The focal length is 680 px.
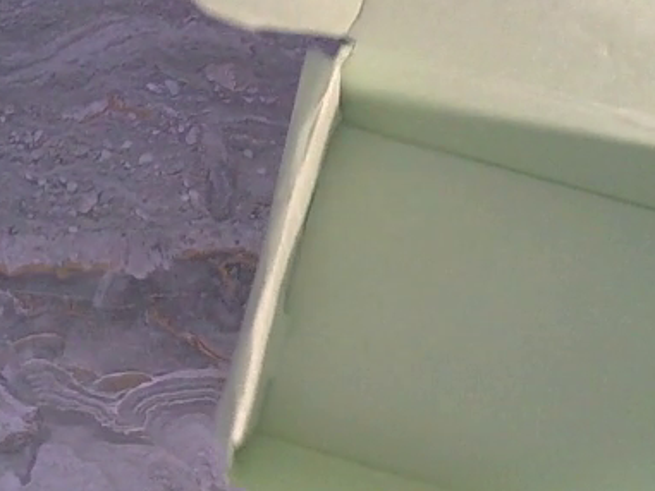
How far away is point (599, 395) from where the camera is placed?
20.4cm

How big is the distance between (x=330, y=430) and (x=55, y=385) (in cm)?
8.5

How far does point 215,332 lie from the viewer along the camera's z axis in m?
0.202

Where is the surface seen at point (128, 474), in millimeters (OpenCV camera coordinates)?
(-60, 69, 196)

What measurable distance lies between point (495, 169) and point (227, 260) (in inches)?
3.40

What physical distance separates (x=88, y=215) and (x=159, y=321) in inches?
1.57

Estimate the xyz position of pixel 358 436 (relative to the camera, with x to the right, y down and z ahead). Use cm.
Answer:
(0.9, 5.7, 20.0)

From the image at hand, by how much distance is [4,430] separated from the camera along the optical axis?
19.7cm

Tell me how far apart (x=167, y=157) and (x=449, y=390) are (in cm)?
11.2

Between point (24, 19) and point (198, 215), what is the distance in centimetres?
8.5

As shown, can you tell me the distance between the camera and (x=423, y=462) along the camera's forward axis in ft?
0.656

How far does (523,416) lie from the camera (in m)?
0.202

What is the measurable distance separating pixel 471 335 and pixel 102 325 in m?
0.112

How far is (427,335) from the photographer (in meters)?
0.204

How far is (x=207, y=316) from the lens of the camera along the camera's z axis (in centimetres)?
20.3

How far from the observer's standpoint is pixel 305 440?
0.200m

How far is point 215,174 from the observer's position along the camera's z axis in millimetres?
208

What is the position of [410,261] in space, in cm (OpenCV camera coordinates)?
(2.5, 0.5, 20.6)
